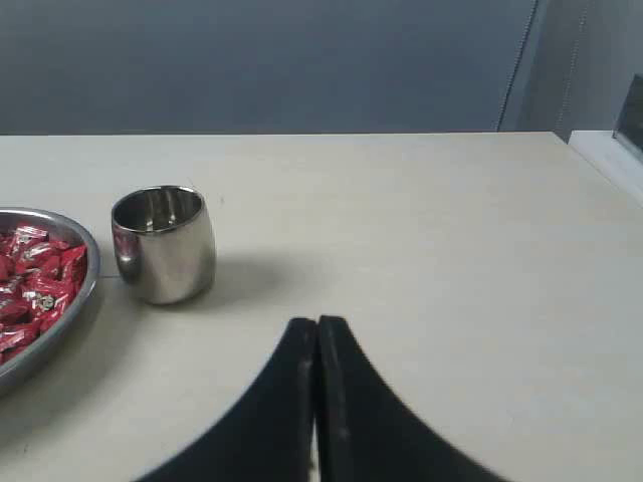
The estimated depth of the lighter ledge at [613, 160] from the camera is 0.61 m.
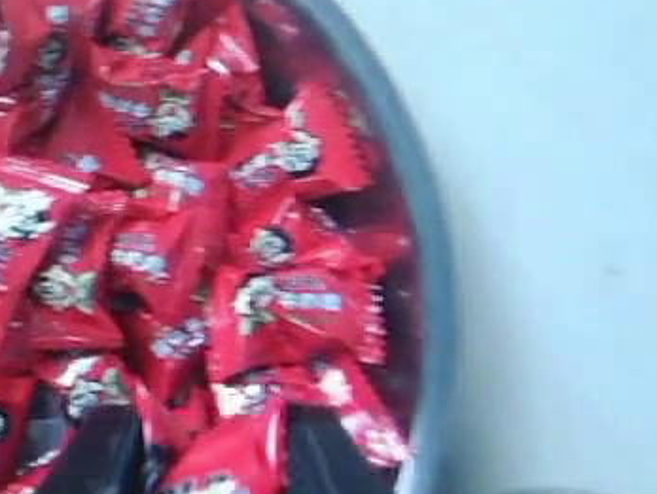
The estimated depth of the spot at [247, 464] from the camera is 0.10 m.
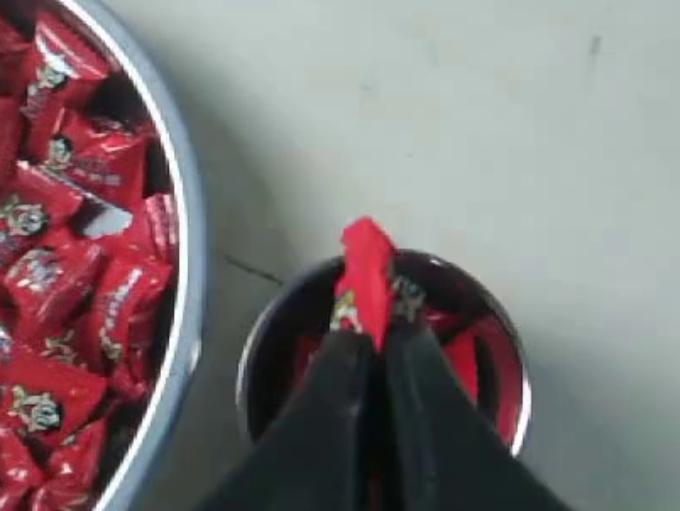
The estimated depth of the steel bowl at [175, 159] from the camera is 0.24 m.
